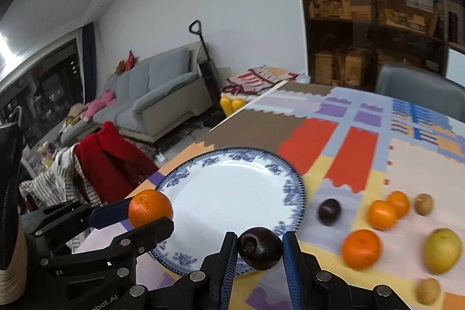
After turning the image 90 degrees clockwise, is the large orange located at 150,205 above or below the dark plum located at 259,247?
above
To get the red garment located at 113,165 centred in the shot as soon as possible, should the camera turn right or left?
left
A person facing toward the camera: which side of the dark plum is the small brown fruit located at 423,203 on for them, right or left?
left
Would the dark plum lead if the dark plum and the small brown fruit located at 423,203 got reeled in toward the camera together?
yes
